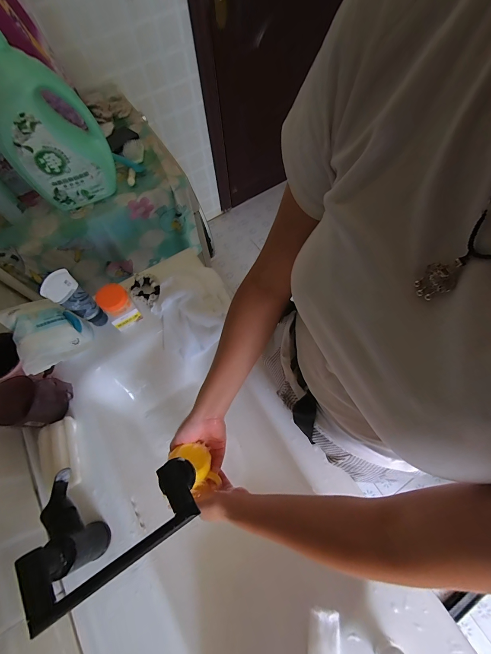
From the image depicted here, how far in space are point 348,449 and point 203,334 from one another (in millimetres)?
352

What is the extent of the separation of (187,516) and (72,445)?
307mm

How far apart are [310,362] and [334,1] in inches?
68.23

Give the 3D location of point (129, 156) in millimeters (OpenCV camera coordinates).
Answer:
(-359, -527, 864)

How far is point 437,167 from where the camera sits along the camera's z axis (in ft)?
0.52

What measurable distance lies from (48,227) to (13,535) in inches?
28.34

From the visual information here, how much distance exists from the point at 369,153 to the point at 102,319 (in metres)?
0.60

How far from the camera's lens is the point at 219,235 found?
1.84 meters

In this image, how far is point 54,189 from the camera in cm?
73.7

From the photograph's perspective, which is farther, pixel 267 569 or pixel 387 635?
pixel 267 569

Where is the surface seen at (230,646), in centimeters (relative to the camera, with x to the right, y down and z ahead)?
(-2.3, 48.9, 42.8)

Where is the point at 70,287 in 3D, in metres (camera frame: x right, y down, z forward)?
(-0.322, -0.072, 0.517)

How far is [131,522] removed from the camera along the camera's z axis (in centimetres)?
48.2

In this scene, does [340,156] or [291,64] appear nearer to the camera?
[340,156]

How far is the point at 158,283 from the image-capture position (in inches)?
25.39

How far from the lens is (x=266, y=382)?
554 mm

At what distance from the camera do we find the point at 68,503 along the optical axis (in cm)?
43.9

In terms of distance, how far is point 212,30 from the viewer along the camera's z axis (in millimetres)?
1053

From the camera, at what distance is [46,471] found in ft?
1.58

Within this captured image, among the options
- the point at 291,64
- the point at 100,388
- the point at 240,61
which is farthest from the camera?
the point at 291,64

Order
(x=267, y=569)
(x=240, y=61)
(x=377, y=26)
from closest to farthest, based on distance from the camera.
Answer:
(x=377, y=26) < (x=267, y=569) < (x=240, y=61)

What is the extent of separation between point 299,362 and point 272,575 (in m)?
0.41

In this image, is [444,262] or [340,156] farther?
[340,156]
